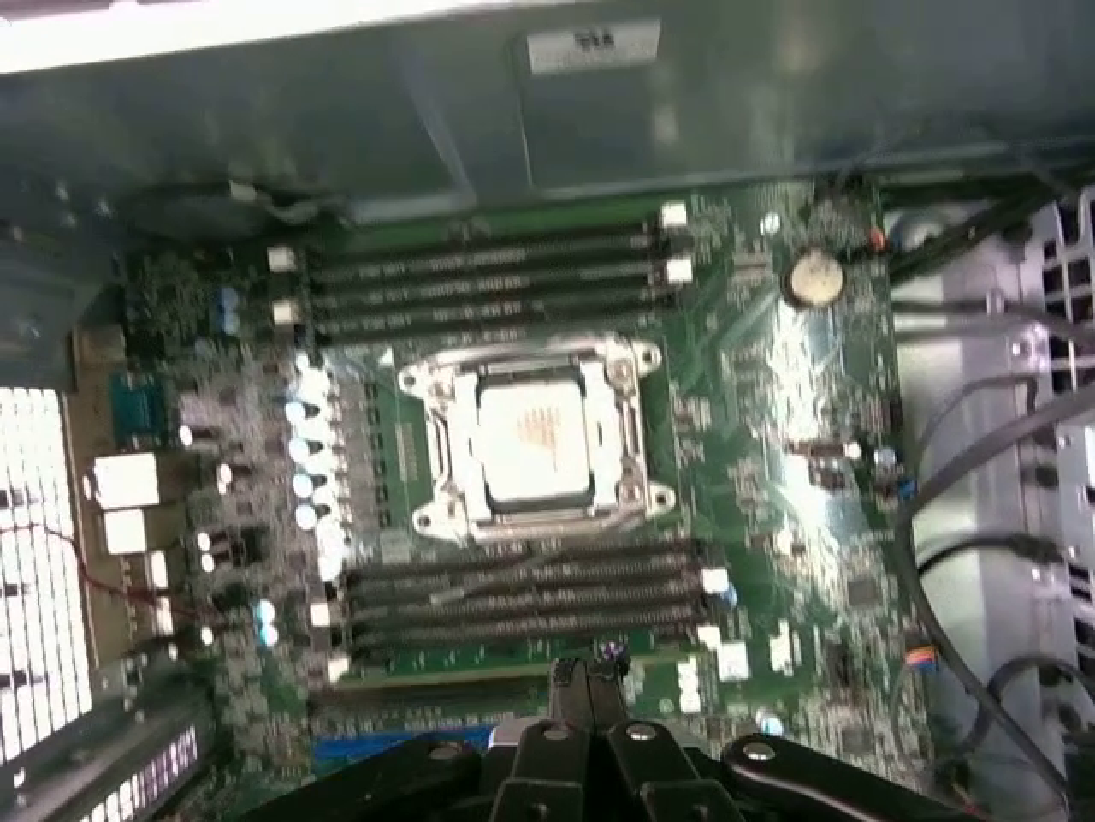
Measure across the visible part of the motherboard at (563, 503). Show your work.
Actual span ≈ 28.6 cm
Edges: (188, 532), (905, 478)
Apparent span = √((905 − 188)² + (532 − 478)²) = 719 px
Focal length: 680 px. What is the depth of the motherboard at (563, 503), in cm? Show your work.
Depth = focal length × actual span / apparent span = 680 × 28.6 / 719 = 27.0 cm
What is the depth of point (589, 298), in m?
0.265
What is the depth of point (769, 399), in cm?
26.6
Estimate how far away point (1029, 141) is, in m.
0.249
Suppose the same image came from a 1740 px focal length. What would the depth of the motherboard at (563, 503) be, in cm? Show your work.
Depth = focal length × actual span / apparent span = 1740 × 28.6 / 719 = 69.2 cm
